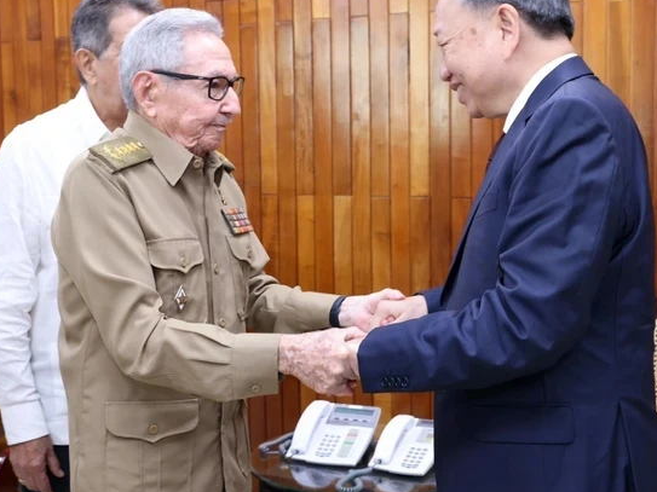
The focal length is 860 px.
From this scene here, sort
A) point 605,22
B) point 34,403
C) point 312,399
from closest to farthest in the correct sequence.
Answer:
point 34,403 → point 605,22 → point 312,399

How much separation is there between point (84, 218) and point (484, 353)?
2.74 ft

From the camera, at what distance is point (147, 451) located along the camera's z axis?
69.8 inches

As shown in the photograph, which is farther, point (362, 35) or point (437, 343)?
point (362, 35)

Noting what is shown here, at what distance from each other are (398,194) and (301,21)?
2.75 feet

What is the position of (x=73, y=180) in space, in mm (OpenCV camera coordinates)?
(-518, -133, 1776)

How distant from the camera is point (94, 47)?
245cm

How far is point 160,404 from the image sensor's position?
1793 mm

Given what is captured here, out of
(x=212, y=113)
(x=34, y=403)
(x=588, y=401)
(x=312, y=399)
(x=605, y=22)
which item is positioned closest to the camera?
(x=588, y=401)

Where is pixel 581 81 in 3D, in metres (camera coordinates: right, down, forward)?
(0.46, -0.30, 1.55)

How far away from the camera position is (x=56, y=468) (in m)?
2.29

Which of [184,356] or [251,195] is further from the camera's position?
[251,195]

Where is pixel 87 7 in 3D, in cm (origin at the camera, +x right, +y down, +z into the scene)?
(-68, -67, 246)

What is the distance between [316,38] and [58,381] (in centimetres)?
186

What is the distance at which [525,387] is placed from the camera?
1525 mm

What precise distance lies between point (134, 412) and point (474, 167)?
75.3 inches

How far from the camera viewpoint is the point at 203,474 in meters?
1.83

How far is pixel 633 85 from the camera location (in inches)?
117

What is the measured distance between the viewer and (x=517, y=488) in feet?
5.00

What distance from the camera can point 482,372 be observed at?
1.48 metres

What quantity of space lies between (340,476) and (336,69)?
5.75 feet

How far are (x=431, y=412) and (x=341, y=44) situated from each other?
1.54 m
